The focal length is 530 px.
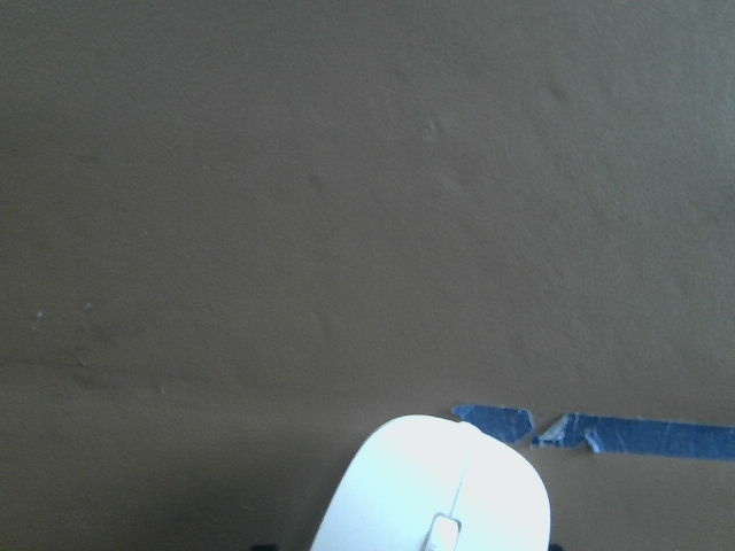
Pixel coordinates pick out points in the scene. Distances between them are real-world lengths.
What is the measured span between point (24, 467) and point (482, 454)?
0.13m

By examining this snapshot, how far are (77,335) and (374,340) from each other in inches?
3.29

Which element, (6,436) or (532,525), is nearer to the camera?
(532,525)

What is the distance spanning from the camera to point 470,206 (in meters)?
0.14

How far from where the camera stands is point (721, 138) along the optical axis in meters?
0.14

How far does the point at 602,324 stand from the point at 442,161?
0.202 feet

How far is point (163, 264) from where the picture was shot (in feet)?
0.48

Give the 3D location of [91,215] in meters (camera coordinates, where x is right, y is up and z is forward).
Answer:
(-0.076, 0.017, 0.147)

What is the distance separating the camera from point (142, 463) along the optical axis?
153mm

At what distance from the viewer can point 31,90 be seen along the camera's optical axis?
144mm

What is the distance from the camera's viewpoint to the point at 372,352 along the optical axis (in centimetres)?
14.8

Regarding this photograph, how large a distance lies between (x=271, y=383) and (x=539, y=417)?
0.245ft

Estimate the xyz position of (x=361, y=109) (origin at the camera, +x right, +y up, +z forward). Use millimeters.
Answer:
(-2, 45, 142)

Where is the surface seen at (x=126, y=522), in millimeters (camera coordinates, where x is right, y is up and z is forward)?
(-70, -71, 154)

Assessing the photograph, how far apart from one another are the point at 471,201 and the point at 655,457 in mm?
87

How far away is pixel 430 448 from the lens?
0.13m

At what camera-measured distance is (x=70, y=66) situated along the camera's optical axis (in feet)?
0.47

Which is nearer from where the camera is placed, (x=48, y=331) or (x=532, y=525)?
(x=532, y=525)

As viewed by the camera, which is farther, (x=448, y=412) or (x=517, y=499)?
(x=448, y=412)

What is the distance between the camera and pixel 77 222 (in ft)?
0.48

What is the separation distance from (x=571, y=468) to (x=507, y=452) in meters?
0.03
